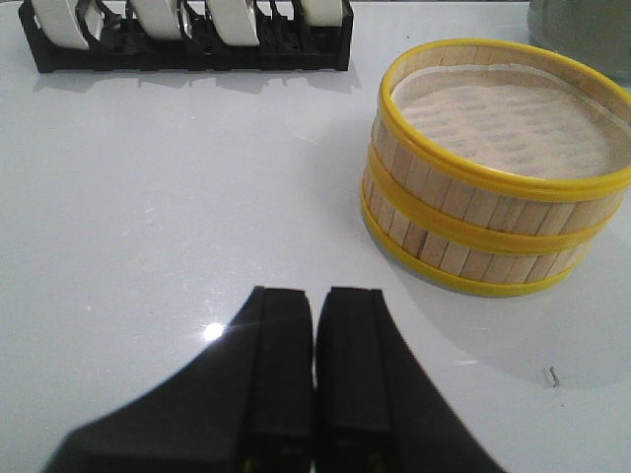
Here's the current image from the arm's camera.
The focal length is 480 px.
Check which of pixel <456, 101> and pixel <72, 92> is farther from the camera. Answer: pixel <72, 92>
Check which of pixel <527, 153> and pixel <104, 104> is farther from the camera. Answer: pixel <104, 104>
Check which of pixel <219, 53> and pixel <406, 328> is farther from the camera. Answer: pixel <219, 53>
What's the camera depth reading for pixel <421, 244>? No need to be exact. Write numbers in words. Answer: forty-one centimetres
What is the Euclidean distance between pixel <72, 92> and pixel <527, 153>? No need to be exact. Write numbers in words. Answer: fifty-two centimetres
